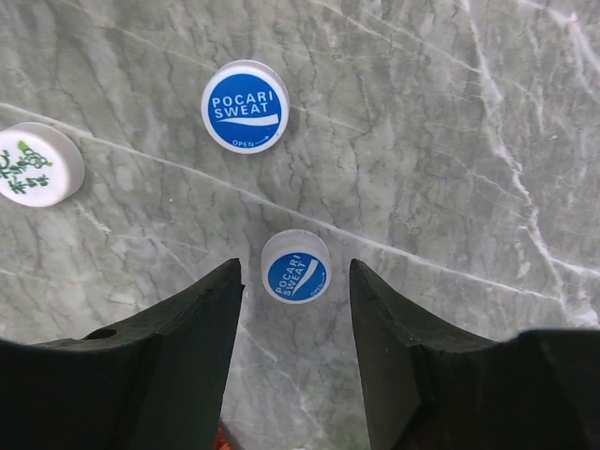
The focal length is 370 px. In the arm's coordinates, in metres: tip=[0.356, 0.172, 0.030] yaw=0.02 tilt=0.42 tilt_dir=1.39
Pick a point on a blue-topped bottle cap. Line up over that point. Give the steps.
Blue-topped bottle cap: pixel (245, 97)
Spot straight below the gripper: (293, 266)
Error right in the image ≈ -0.014 m
Error up in the image ≈ 0.066 m
Image right, in the arm's axes = (cos(yaw), sin(yaw)) = (cos(0.02), sin(0.02)) = (1.000, 0.020)
Image up, in the arm's axes = (-sin(yaw), cos(yaw)) = (-0.020, 1.000)
Move = error right × image right + error up × image up = -0.014 × (1.000, 0.020) + 0.066 × (-0.020, 1.000) = (-0.015, 0.066) m
New position = tip + move = (0.356, 0.172) + (-0.015, 0.066) = (0.341, 0.238) m
Length of the move = √((-0.015)² + 0.066²) = 0.068 m
Lined up before moving (within 0.02 m)? 0.068 ≥ 0.02, so no
